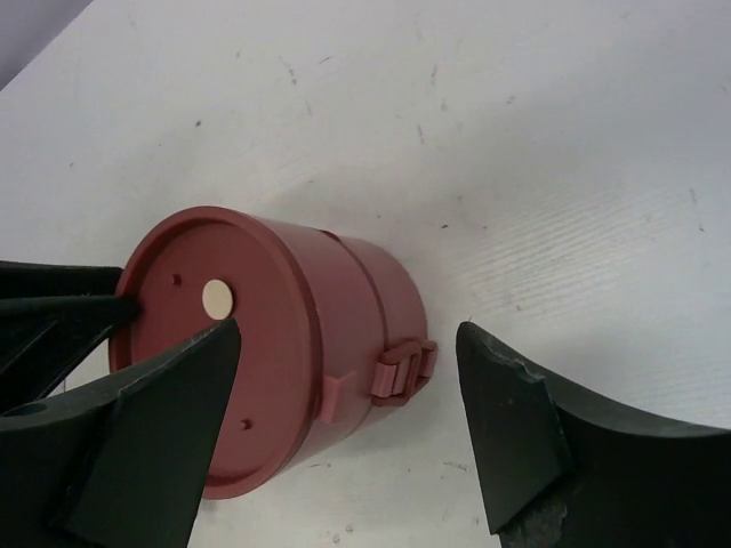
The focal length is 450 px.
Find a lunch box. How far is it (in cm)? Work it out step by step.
Position in the image: (263, 343)
Edges: (195, 208), (328, 445)
Span in pixels = √((328 − 195)² + (445 − 208)²) = 272 px
Actual span ≈ 14.0 cm
Distance = focal length × actual span / span in pixels = 450 × 14.0 / 272 = 23.2 cm
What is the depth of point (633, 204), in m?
0.256
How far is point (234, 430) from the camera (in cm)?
22.2
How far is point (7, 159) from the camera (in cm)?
58.9
